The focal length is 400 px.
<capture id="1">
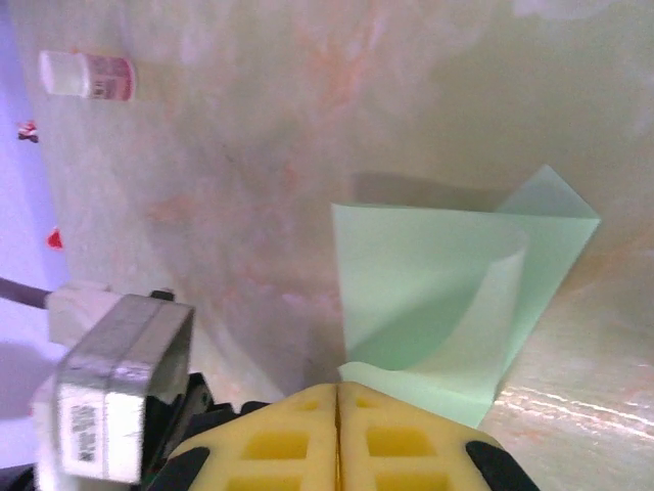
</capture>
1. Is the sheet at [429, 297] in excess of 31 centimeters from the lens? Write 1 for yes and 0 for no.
0
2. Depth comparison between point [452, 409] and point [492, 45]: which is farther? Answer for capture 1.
The farther one is point [452, 409].
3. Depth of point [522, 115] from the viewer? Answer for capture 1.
Maybe 10.4 centimeters.
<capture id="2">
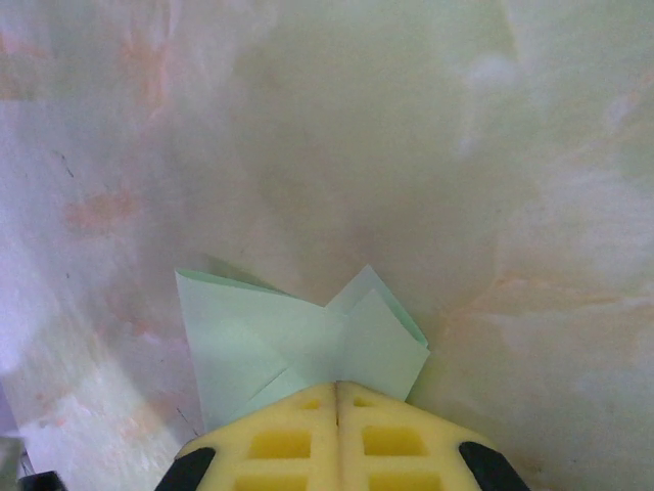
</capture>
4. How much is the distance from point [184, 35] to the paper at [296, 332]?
Close to 7.9 centimeters.
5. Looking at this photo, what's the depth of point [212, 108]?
Roughly 9.9 centimeters.
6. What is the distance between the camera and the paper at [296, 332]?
It's 9.8 centimeters away.
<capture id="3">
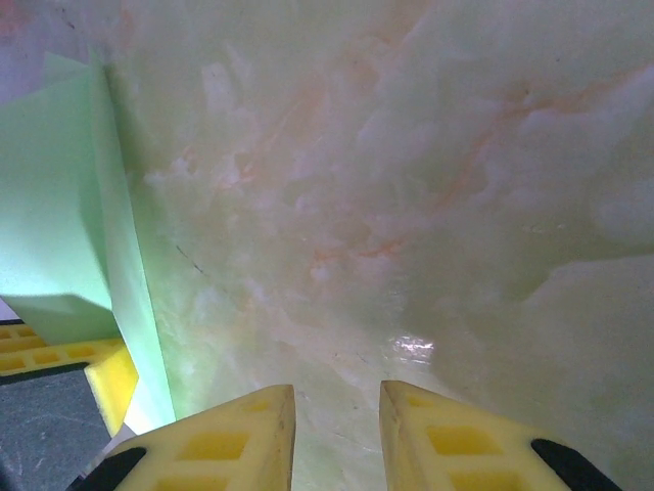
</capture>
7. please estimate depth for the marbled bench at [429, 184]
Depth: 8.7 centimeters.
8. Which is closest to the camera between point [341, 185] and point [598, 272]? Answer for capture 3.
The closer one is point [598, 272].
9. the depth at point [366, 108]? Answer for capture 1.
Around 14.0 centimeters.
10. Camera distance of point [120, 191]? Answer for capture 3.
The depth is 17.3 centimeters.
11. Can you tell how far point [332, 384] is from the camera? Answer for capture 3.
Around 12.5 centimeters.
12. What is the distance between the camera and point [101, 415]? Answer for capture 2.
Around 24.0 centimeters.
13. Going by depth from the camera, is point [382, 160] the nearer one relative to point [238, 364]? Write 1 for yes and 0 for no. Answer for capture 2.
1
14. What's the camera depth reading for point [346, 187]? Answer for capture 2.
Around 7.8 centimeters.
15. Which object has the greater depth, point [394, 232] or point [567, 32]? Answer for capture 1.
Point [394, 232] lies farther out.
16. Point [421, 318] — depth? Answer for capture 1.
About 13.5 centimeters from the camera.
